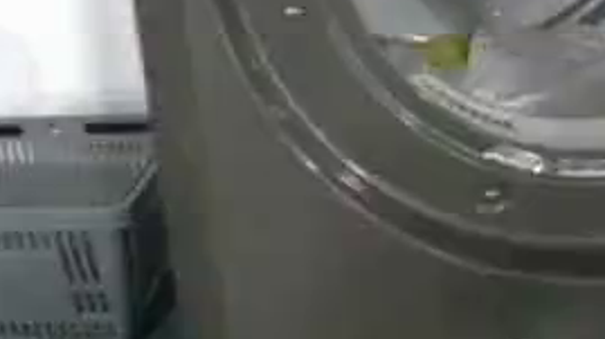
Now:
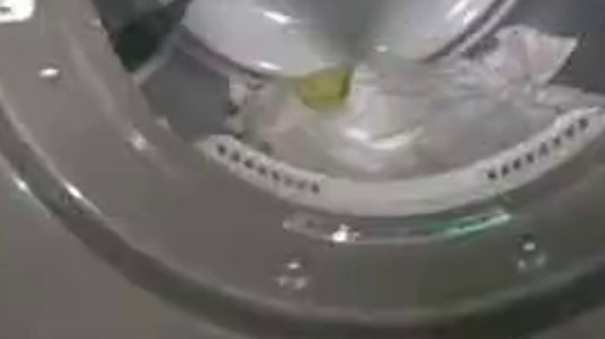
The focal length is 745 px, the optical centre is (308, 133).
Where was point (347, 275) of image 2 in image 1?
[542, 202]
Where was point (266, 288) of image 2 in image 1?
[467, 212]
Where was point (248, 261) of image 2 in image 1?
[452, 187]
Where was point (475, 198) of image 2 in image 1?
out of view
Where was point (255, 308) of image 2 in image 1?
[456, 230]
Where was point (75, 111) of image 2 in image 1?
[313, 45]
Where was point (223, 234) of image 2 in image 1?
[432, 161]
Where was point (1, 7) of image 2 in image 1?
out of view
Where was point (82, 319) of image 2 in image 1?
[301, 236]
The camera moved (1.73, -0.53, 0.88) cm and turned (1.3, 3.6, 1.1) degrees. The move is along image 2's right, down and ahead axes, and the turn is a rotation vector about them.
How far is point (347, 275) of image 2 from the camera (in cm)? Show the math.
Match in image 1: (542, 202)
Lens distortion: small
Without the rotation = (542, 202) rotated by (-1.3, -3.6, -1.1) degrees = (493, 214)
Parallax in x = 493 - 347 = 146 px
Pixels from centre = 493 - 308 = 185 px
Depth = (focal length * move right - pixels from centre * move ahead) / parallax = (745 * 1.73 - 185 * 0.88) / 146 = (1288.85 - 162.8) / 146 = 1126.05 / 146 = 7.7 cm
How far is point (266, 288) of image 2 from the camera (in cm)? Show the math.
Match in image 1: (467, 212)
Lens distortion: small
Without the rotation = (467, 212) rotated by (-1.3, -3.6, -1.1) degrees = (421, 226)
Parallax in x = 421 - 266 = 155 px
Pixels from centre = 421 - 308 = 113 px
Depth = (focal length * move right - pixels from centre * move ahead) / parallax = (745 * 1.73 - 113 * 0.88) / 155 = (1288.85 - 99.44) / 155 = 1189.41 / 155 = 7.7 cm
